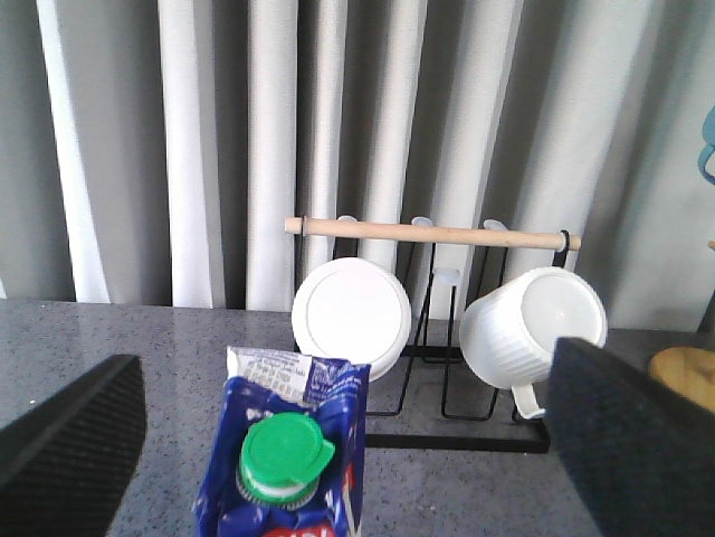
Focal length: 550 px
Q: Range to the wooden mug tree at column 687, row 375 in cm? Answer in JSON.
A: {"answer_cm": 58.3}
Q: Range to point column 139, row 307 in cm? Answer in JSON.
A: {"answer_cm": 63.3}
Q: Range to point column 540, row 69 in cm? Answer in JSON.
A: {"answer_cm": 56.4}
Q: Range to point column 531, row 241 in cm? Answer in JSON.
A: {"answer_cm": 46.1}
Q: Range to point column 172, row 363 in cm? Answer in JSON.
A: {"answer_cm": 54.8}
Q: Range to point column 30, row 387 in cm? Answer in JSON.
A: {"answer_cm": 50.0}
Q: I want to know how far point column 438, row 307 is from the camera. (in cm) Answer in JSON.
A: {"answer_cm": 62.2}
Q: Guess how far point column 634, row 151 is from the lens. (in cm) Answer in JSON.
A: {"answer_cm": 61.1}
